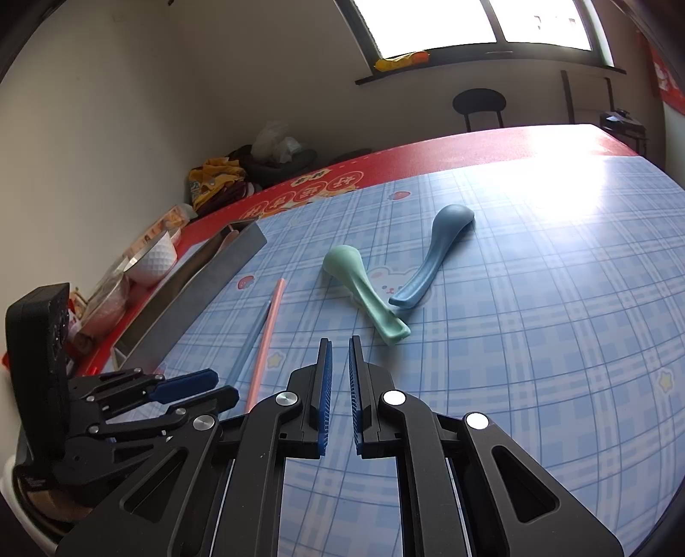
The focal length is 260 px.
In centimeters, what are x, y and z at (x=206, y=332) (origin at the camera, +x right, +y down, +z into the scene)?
(-14.7, 5.4, 26.8)

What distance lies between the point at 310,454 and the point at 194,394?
15.2cm

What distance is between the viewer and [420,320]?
17.3 cm

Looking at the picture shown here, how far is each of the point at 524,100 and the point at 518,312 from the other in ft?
4.248

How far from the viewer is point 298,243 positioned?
1.093 feet

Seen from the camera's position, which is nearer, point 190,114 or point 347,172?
point 347,172

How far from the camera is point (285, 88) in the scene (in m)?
1.016

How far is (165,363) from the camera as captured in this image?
10.10 inches

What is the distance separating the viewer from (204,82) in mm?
1009

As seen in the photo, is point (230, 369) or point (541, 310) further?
point (230, 369)

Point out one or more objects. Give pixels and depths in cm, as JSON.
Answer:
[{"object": "blue spoon", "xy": [432, 253], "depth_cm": 20.6}, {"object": "green spoon", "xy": [364, 287], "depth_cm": 20.8}, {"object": "tray", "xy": [201, 291], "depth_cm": 30.0}]

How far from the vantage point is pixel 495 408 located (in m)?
0.109

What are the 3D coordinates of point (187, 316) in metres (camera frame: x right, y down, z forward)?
(-0.185, 0.039, 0.288)

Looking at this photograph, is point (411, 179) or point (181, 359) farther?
point (411, 179)

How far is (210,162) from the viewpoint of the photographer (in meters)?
0.980

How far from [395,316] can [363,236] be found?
13.2 centimetres

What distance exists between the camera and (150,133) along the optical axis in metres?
0.792

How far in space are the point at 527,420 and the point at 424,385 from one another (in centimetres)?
6.4
